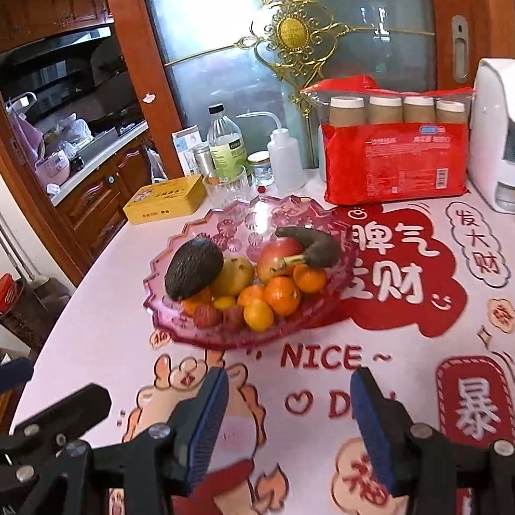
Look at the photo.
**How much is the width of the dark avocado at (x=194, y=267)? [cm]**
Around 5.3 cm

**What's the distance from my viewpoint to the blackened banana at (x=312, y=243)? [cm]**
Around 32.6 cm

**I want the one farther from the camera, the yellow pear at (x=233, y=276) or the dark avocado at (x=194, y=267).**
The yellow pear

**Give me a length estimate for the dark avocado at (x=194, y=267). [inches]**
Around 3.1 in

